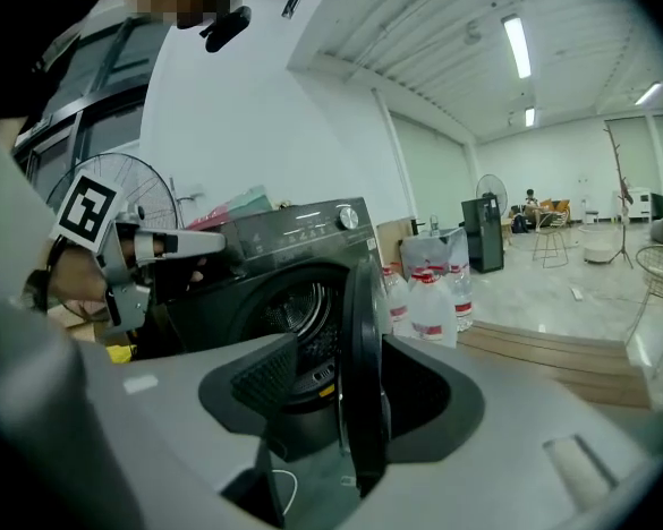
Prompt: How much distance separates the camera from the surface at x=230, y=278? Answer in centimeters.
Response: About 33.4 centimeters.

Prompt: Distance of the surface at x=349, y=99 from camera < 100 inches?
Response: yes

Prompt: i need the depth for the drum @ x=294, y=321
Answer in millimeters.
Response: Depth: 469 millimeters.

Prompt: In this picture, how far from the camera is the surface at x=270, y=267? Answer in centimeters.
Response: It's about 37.1 centimeters away.

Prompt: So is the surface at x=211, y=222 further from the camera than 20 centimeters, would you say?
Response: yes

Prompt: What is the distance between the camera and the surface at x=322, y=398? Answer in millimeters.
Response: Maybe 473 millimeters.

